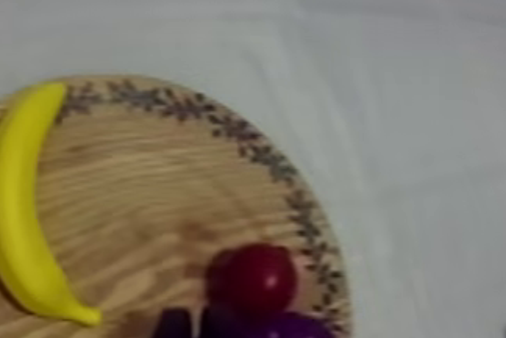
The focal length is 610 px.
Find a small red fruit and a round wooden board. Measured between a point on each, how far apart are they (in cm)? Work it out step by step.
Small red fruit: pixel (256, 279), depth ≈ 38.6 cm
Round wooden board: pixel (146, 185), depth ≈ 42.2 cm
Gap in the image plane ≈ 9.6 cm
Depth gap = 42.2 − 38.6 = 3.6 cm
Straight-line distance = √(gap in the image plane² + depth gap²) = √(9.6² + 3.6²) = 10.3 cm
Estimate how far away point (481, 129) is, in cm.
59.2
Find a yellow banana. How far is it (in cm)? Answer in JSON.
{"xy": [24, 201], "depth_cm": 34.5}
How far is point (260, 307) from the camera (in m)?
0.387
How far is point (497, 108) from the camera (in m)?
0.615
